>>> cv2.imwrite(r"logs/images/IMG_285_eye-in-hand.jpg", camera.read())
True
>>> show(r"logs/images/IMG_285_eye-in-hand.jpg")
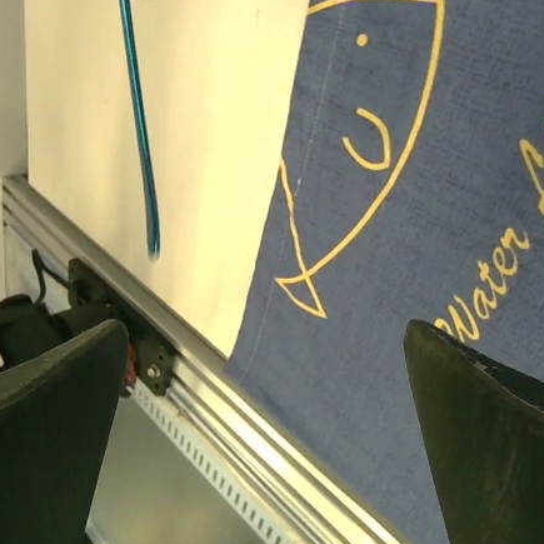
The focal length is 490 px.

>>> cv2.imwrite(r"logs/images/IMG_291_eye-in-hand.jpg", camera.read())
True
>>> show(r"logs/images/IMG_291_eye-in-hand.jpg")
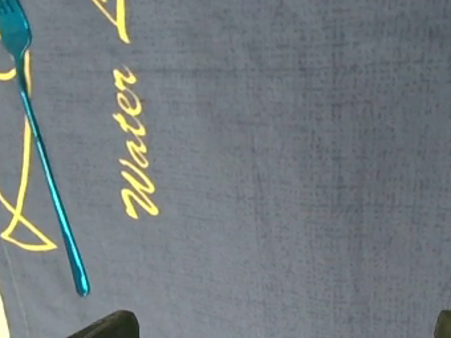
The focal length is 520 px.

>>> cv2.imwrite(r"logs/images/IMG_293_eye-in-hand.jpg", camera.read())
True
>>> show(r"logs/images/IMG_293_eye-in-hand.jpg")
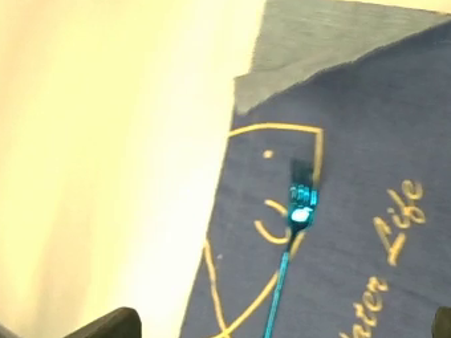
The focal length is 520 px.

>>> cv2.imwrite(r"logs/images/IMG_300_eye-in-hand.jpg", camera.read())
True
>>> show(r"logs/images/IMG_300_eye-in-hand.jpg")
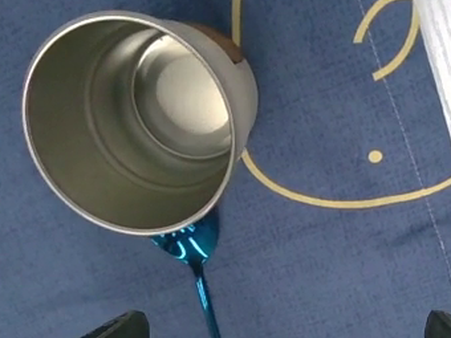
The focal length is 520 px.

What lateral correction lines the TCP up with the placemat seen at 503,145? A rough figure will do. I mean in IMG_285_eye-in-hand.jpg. 0.12 meters right
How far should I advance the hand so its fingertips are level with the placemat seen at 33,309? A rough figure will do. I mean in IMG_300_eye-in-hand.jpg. 0.09 meters
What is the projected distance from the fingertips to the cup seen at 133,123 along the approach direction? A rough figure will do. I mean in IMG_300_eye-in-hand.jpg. 0.13 meters
